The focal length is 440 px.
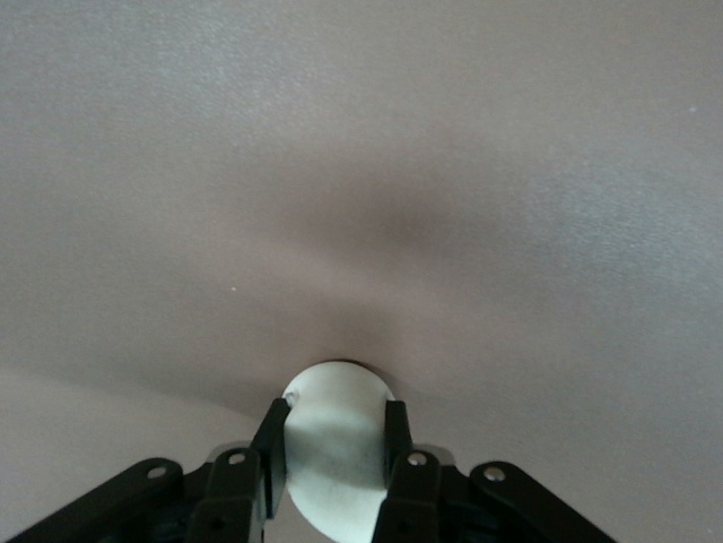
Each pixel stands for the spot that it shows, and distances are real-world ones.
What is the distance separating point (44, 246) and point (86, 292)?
2.0 centimetres

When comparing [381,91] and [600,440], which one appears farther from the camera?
[600,440]

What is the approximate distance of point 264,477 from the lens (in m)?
0.12

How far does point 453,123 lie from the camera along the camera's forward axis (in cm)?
13.7

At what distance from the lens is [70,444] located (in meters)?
0.17

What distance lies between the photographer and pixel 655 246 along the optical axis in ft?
0.49

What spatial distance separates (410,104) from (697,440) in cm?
17.3

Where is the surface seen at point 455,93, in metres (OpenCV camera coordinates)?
(0.028, -0.056, 0.135)

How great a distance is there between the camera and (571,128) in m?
0.14

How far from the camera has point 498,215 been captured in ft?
0.48

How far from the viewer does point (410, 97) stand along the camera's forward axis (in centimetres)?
13.5

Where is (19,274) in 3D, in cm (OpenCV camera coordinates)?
(-12.1, -0.1, 15.2)

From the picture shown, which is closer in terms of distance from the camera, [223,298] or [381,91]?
[381,91]

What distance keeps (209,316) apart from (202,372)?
24 millimetres

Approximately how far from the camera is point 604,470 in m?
0.18

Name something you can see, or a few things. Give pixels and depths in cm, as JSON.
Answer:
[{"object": "small off-white bun", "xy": [336, 446], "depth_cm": 13.5}]

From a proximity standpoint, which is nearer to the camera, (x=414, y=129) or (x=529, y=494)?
(x=529, y=494)

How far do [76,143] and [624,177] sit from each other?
17.7 centimetres
